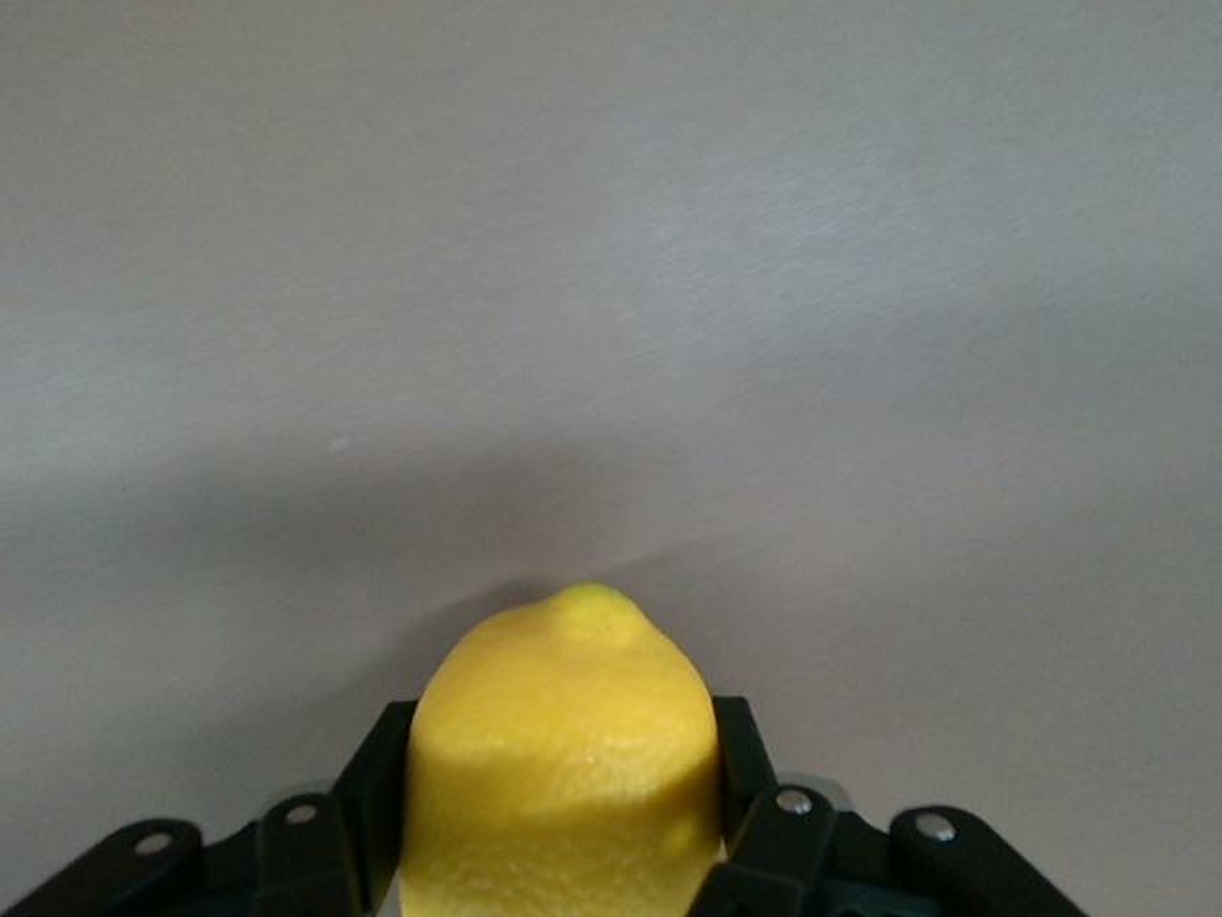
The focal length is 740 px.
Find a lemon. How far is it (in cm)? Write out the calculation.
Pixel: (562, 784)
Edge pixels: (409, 749), (716, 749)
Apparent span = 716 - 409 = 307 px
Physical span: about 5.6 cm
Distance = focal length * physical span / apparent span = 740 * 5.6 / 307 = 13.5 cm
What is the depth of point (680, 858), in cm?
12.7
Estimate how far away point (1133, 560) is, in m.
0.192
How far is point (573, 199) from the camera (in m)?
0.170
